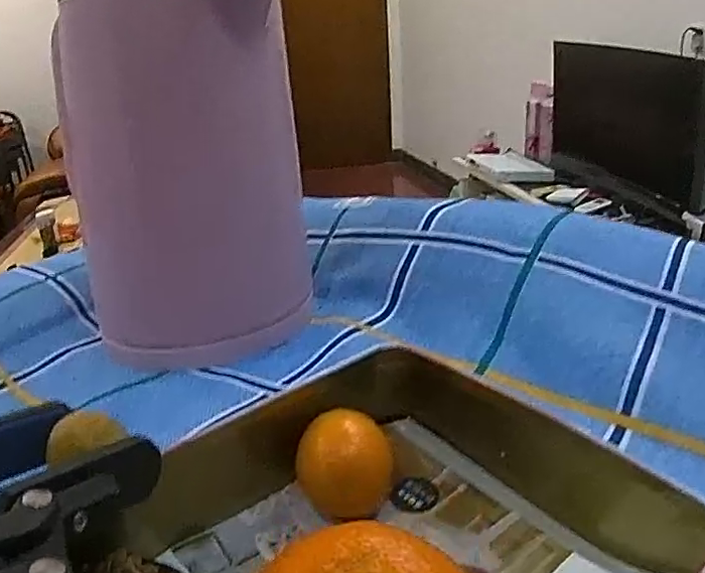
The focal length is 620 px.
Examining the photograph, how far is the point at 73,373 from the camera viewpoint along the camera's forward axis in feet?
1.113

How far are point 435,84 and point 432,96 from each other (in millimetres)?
104

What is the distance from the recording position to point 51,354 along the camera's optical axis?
1.183 ft

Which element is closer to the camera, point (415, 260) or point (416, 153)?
point (415, 260)

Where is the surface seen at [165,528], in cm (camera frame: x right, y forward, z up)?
(-6.6, 19.7, -8.2)

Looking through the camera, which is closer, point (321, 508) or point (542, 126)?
point (321, 508)

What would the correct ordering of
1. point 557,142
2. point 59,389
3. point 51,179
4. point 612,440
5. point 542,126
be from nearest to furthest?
point 612,440 → point 59,389 → point 557,142 → point 542,126 → point 51,179

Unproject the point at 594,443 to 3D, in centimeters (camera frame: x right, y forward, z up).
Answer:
(7.8, 18.3, -4.7)

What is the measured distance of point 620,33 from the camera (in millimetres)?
1907

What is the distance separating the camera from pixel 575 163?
2088 millimetres

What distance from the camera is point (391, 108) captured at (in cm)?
448.0

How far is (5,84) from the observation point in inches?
145.19

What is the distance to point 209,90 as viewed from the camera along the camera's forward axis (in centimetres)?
29.5

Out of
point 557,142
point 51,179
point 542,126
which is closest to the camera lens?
point 557,142

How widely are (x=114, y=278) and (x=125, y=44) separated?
0.131 m

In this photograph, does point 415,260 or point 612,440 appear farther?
point 415,260

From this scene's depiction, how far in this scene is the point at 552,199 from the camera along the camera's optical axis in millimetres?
1934

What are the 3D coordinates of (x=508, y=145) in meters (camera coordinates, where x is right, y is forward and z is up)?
(0.729, 2.874, 0.706)

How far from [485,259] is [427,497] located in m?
0.174

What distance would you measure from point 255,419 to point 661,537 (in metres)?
0.143

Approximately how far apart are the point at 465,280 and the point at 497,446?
150 mm

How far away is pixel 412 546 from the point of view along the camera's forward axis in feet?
0.339

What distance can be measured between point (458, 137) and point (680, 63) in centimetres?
199.0
